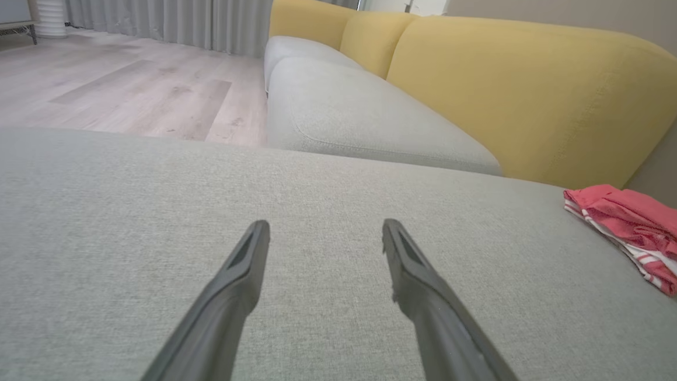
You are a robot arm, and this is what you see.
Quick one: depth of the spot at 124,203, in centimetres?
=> 22.3 centimetres.
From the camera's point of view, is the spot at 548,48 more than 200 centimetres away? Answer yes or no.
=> No
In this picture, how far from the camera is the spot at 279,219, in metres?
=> Around 0.248 metres.
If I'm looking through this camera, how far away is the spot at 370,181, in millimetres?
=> It's roughly 357 millimetres from the lens.
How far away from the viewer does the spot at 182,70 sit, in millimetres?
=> Close to 2153 millimetres.
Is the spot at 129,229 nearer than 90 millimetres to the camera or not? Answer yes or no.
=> No
